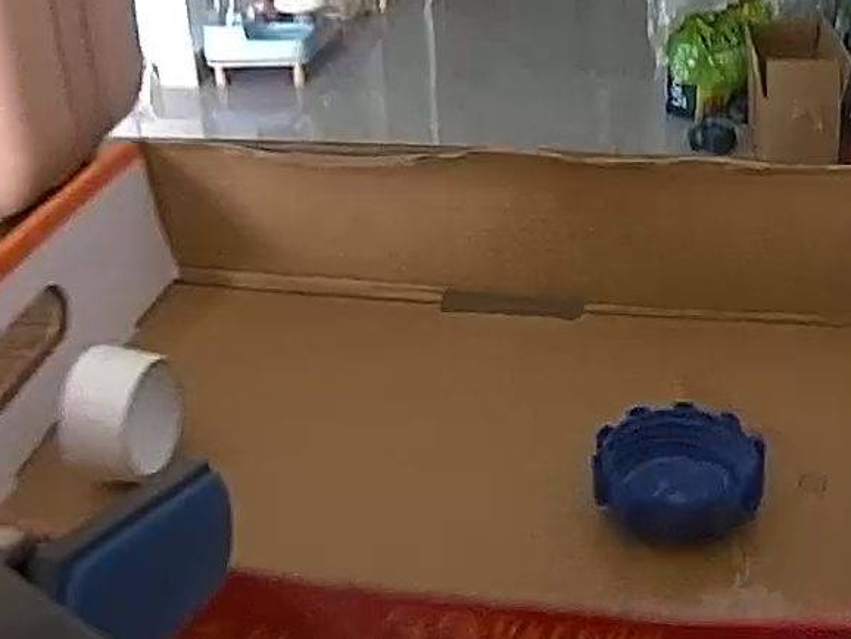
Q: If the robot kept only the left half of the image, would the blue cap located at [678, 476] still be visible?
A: no
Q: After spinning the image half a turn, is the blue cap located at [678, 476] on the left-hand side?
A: yes
